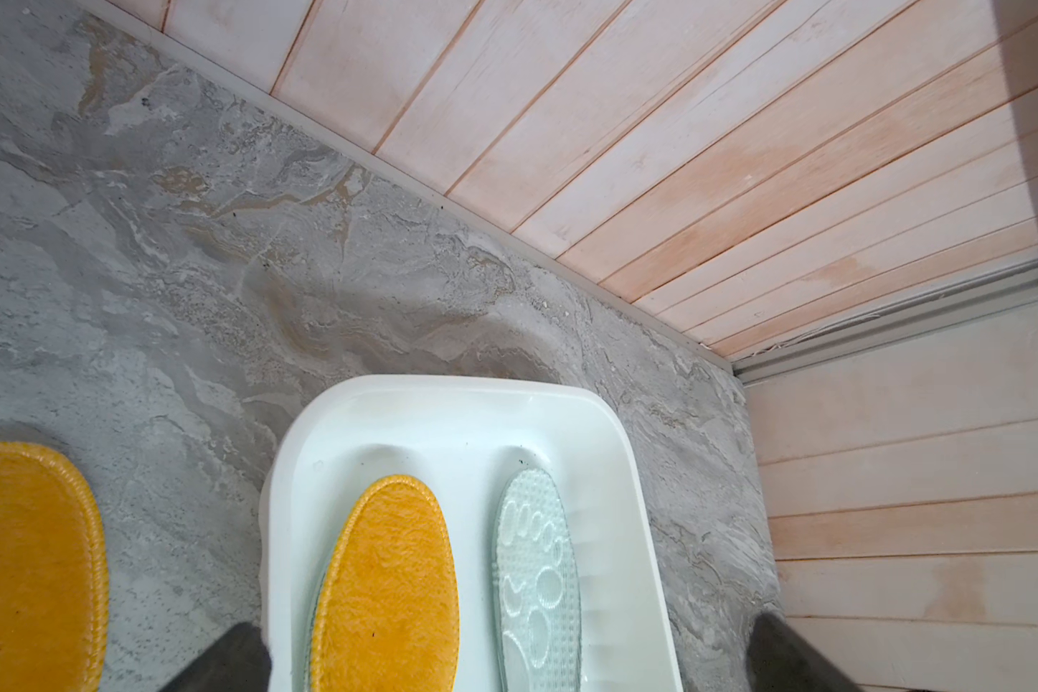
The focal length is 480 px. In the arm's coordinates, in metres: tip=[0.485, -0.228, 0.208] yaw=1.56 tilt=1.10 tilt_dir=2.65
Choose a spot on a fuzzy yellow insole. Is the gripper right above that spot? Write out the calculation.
Fuzzy yellow insole: pixel (384, 638)
Spot straight below the gripper: (236, 624)
Error right in the picture ≈ 0.061 m
Error up in the picture ≈ -0.006 m
Picture right, in the arm's axes = (cos(yaw), sin(yaw)) = (cos(1.56), sin(1.56)) = (0.011, 1.000)
Picture up, in the arm's axes = (-sin(yaw), cos(yaw)) = (-1.000, 0.011)
Move = error right × picture right + error up × picture up = 0.061 × (0.011, 1.000) + (-0.006) × (-1.000, 0.011) = (0.007, 0.061) m
Goal = tip + move = (0.485, -0.228) + (0.007, 0.061) = (0.492, -0.167) m
Length of the move = √(0.007² + 0.061²) = 0.061 m
Lined up (within 0.02 m)? 0.061 ≥ 0.02, so no
